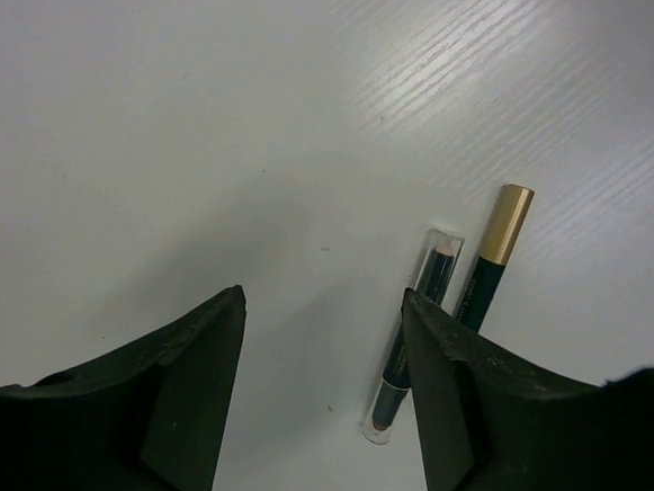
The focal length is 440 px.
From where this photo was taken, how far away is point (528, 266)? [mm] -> Somewhere near 227 mm.
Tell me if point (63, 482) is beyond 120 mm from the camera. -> No
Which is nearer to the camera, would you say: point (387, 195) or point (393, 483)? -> Going with point (387, 195).
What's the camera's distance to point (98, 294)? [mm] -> Depth: 244 mm.
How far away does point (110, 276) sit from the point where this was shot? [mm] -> It's roughly 242 mm from the lens.
